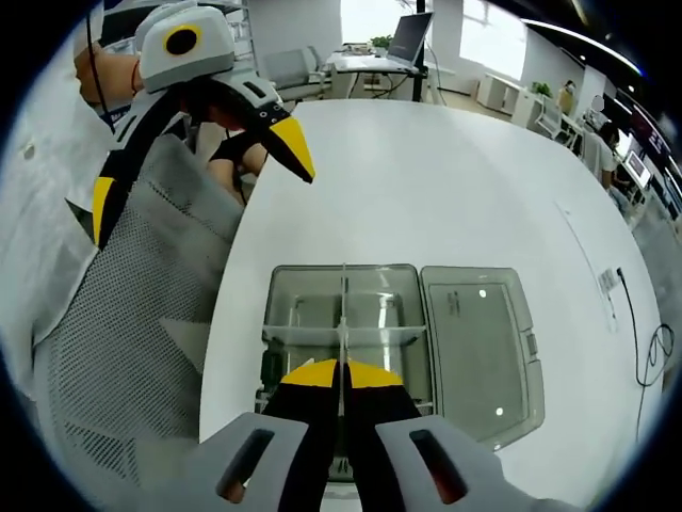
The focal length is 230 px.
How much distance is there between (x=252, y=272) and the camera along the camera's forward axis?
0.233 m

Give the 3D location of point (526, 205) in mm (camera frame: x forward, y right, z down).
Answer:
(285, 321, -96)

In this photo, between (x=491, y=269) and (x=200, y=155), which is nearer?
(x=491, y=269)

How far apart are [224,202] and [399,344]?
272mm

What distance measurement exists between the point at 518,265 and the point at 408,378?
201mm

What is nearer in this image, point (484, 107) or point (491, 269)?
point (491, 269)

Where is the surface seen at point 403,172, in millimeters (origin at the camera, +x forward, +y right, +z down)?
(325, 96, -138)

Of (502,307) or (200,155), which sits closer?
(502,307)

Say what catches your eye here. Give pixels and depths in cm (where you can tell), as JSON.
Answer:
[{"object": "lid", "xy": [474, 341], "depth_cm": 15.6}, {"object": "open plastic box", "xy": [304, 304], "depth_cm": 20.9}, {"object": "white table", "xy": [426, 181], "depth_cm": 31.1}, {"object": "clear divider", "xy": [343, 304]}]

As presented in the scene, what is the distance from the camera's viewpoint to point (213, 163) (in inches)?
33.29

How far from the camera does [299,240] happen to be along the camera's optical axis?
0.838 feet

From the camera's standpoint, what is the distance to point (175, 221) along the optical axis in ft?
0.668

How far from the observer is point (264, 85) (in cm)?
13.1

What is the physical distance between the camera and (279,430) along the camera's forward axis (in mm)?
49

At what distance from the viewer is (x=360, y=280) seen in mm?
191

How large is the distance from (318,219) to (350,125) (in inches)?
11.90

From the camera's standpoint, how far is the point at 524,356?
0.141 m

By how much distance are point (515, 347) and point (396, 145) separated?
1.235ft
